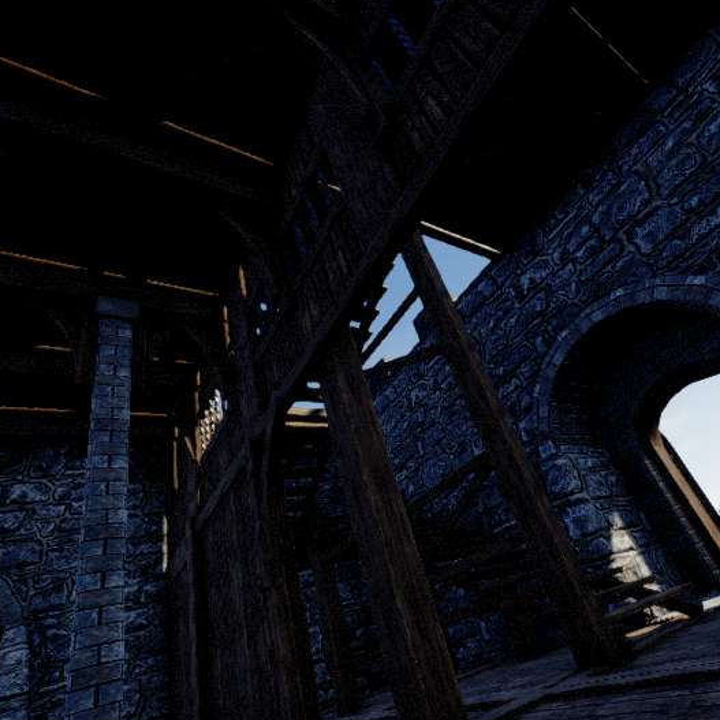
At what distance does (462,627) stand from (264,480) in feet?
17.9

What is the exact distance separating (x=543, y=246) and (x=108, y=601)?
7430 millimetres

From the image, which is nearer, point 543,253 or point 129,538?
point 543,253

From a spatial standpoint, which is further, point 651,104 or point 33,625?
point 33,625

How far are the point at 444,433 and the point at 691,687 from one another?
652 centimetres

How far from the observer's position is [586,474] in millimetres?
6325

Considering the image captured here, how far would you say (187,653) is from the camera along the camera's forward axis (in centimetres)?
679

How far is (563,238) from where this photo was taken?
687cm

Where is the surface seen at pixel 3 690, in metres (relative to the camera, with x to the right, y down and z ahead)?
(-5.35, 5.00, 6.61)

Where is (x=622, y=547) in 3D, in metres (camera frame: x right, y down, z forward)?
(3.61, 2.57, 5.67)

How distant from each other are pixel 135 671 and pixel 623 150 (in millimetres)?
11504

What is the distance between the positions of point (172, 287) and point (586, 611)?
6.58 metres

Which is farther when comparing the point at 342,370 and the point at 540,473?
the point at 540,473

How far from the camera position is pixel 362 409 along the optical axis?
3.75 m

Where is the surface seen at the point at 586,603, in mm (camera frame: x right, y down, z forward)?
(1988, 2126, 3593)

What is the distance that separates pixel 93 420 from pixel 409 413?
623 centimetres

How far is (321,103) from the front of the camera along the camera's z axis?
4.54 metres

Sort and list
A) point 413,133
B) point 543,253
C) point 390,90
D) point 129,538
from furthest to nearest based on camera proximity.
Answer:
1. point 129,538
2. point 543,253
3. point 390,90
4. point 413,133

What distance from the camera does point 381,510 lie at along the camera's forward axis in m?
3.19

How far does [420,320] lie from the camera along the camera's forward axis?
12214 mm

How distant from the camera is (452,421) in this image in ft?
27.8

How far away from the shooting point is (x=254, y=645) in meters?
4.55

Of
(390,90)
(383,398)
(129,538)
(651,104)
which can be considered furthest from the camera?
(383,398)
